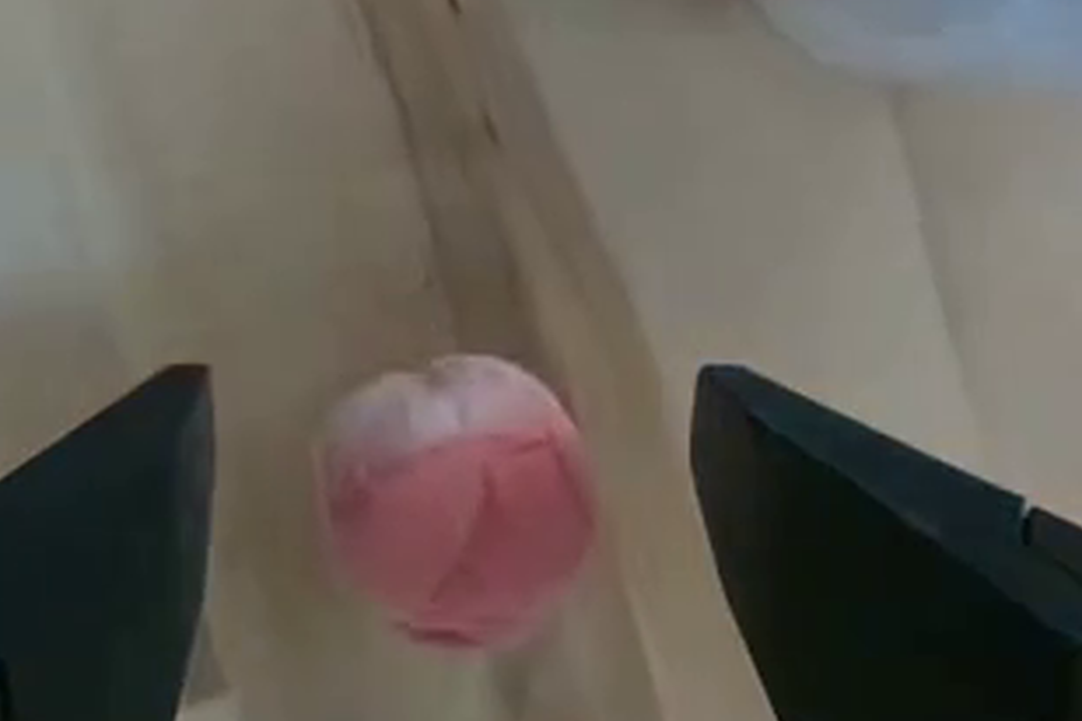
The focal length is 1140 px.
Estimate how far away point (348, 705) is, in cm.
12.2
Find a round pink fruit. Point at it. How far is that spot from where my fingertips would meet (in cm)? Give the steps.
Where the fingertips would meet: pixel (493, 418), depth ≈ 10.9 cm
Round pink fruit: pixel (456, 502), depth ≈ 10.3 cm
Ahead = object depth − fingertip depth = 10.3 − 10.9 = -0.6 cm
Right of the fingertips ≈ -0.4 cm
Down from the fingertips ≈ 0.7 cm
Straight-line distance = √(ahead² + right² + down²) = √((-0.6)² + (-0.4)² + 0.7²) = 1.0 cm
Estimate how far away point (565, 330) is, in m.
0.124
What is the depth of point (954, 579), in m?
0.069
